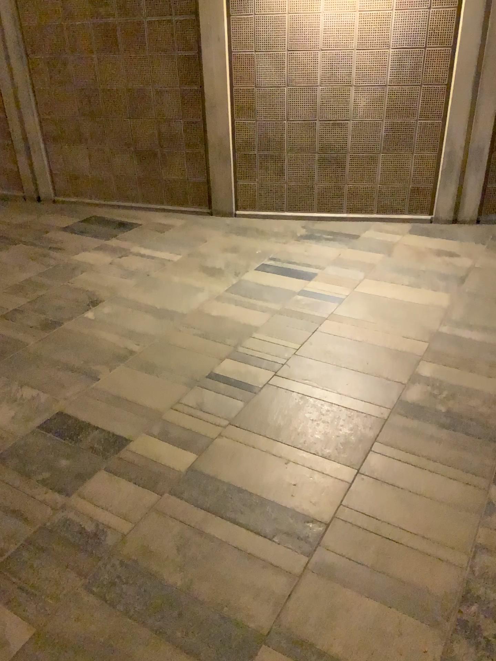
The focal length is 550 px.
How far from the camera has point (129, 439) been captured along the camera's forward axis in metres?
2.38

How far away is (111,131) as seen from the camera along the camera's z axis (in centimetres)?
492

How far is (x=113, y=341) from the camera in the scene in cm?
311

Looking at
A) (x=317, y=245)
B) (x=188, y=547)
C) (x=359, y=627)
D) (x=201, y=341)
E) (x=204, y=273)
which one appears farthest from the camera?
(x=317, y=245)

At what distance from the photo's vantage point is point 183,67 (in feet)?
14.7

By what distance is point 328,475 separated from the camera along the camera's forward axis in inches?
84.2

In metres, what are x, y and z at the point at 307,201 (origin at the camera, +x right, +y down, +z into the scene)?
(0.53, -1.06, 4.79)

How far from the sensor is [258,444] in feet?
7.63

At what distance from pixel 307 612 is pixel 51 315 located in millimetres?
2416

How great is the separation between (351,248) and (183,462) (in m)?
2.52

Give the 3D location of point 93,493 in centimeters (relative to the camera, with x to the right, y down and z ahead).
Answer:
(-59, 65, 209)

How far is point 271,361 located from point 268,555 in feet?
3.91

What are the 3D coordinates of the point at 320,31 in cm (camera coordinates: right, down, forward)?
(55, -220, 413)

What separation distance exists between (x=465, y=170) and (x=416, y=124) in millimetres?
545

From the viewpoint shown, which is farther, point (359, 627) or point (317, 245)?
point (317, 245)

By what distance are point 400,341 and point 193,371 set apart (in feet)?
3.71

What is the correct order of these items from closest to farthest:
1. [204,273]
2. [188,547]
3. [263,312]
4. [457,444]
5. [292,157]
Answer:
[188,547] → [457,444] → [263,312] → [204,273] → [292,157]

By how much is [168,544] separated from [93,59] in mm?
4276

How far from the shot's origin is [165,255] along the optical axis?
13.7ft

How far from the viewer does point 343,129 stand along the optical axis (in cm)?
441

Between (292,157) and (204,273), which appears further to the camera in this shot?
(292,157)

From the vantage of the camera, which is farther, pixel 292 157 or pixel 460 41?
pixel 292 157

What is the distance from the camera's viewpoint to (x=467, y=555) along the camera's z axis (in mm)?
1797
